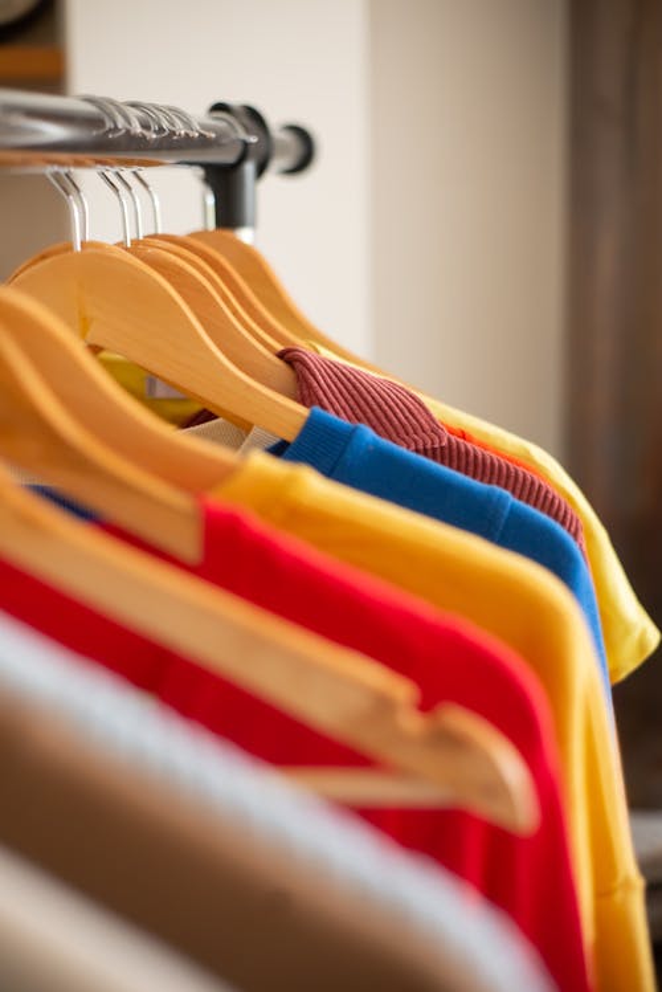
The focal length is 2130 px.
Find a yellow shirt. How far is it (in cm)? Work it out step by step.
Position in the image: (603, 554)
Edges: (309, 342), (656, 646)
Span in pixels = √((656 - 309)² + (646 - 342)²) = 461 px
Real span ≈ 21.3 cm
Depth = focal length × real span / span in pixels = 2130 × 21.3 / 461 = 98.4 cm
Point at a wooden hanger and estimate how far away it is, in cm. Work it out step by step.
Position in the image: (154, 333)
Edges: (45, 258), (299, 431)
Span in pixels = √((299 - 45)² + (431 - 258)²) = 307 px
Real span ≈ 13.5 cm
Depth = focal length × real span / span in pixels = 2130 × 13.5 / 307 = 93.7 cm
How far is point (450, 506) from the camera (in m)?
0.870
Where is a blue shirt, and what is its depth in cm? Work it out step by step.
Position in the image: (444, 499)
Edges: (306, 425), (592, 582)
Span in pixels = √((592 - 306)² + (582 - 425)²) = 326 px
Real span ≈ 13.3 cm
Depth = focal length × real span / span in pixels = 2130 × 13.3 / 326 = 86.9 cm
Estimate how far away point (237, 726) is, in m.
0.769
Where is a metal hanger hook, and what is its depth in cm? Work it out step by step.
Position in the image: (70, 205)
Edges: (56, 168), (81, 249)
Span in pixels = √((81 - 56)² + (249 - 168)²) = 85 px
Real span ≈ 4.2 cm
Depth = focal length × real span / span in pixels = 2130 × 4.2 / 85 = 105.2 cm
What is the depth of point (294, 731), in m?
0.760
